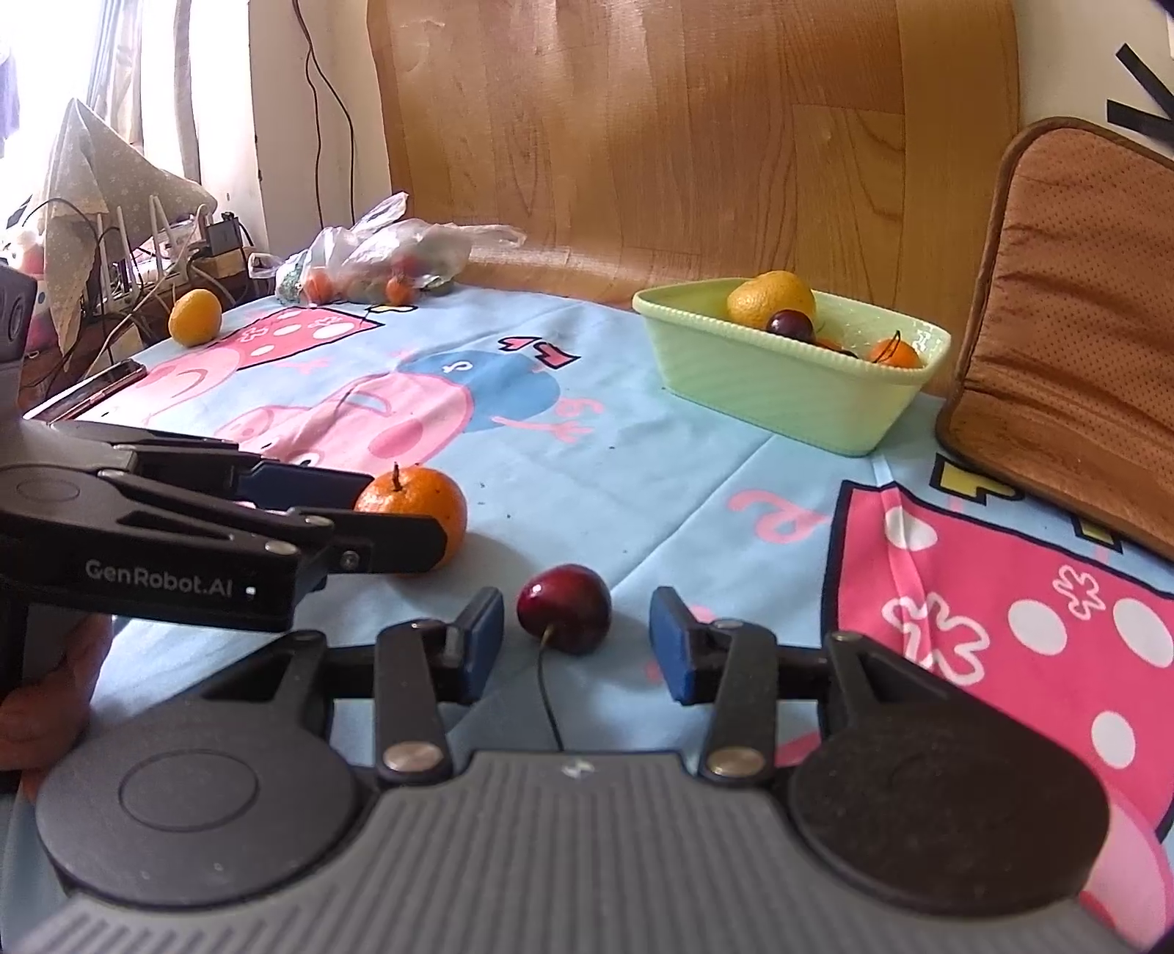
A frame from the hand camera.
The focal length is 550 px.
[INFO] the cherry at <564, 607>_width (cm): 2.6
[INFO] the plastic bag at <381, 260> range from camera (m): 0.514
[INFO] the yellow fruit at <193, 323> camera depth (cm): 46.9
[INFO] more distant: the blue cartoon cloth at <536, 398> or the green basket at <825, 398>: blue cartoon cloth
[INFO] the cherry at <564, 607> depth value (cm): 14.5
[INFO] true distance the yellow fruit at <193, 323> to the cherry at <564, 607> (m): 0.559
